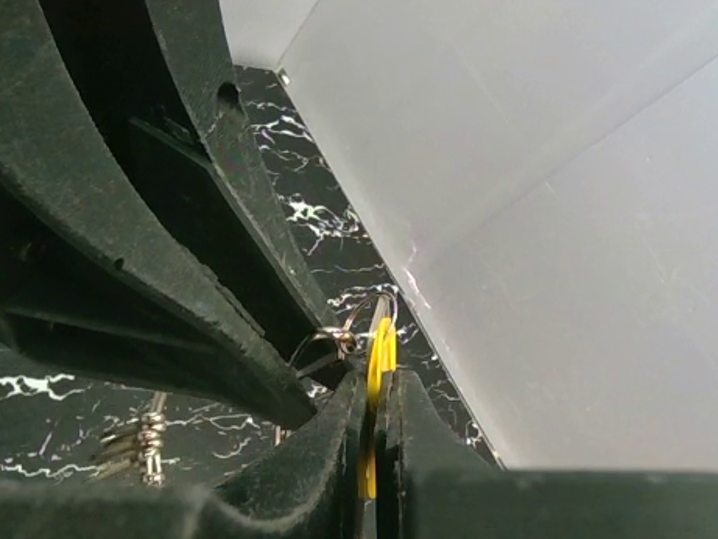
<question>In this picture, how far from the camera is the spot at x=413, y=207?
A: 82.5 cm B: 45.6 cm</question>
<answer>A</answer>
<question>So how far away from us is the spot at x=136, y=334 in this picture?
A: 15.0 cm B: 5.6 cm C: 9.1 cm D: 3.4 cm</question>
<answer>A</answer>
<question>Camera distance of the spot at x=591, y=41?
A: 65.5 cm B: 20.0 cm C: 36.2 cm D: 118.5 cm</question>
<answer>A</answer>
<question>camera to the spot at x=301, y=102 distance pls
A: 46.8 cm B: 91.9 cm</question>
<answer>B</answer>
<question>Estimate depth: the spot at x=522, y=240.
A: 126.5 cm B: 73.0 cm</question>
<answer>B</answer>
